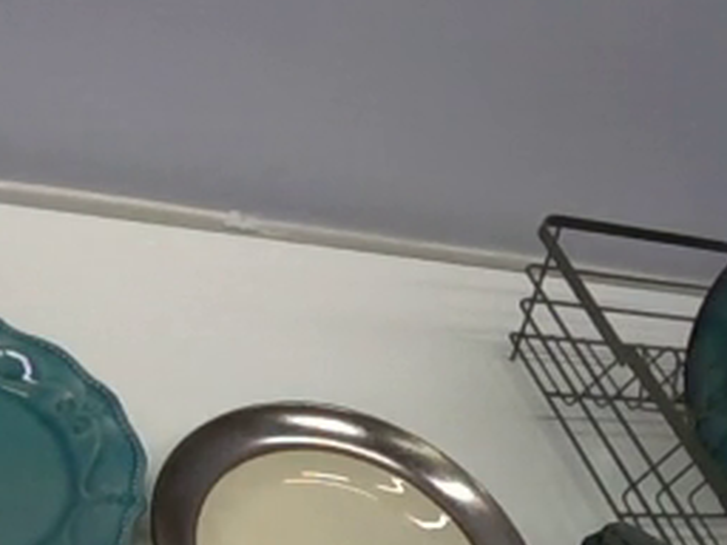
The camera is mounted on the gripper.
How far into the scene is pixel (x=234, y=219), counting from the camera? 0.833 meters
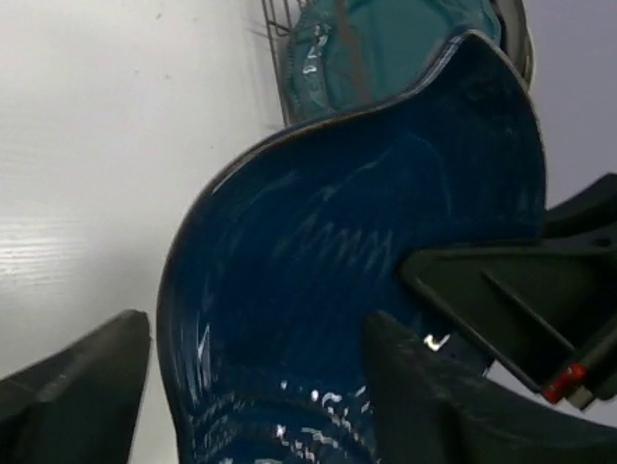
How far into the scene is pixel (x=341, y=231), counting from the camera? 0.188 meters
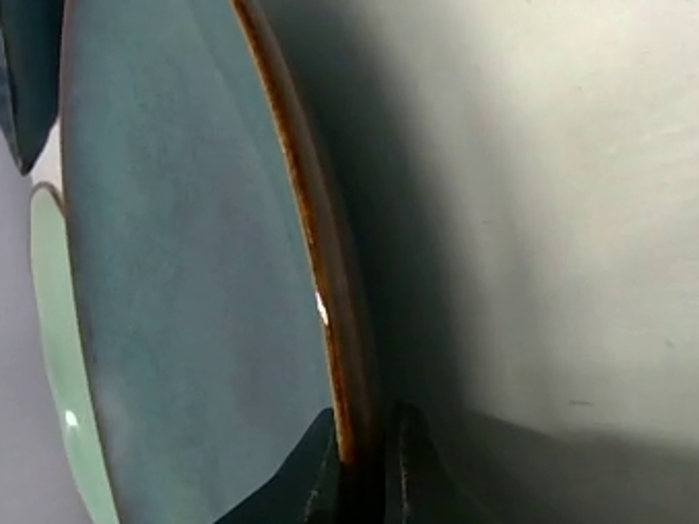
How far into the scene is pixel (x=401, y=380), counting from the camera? 0.157 meters
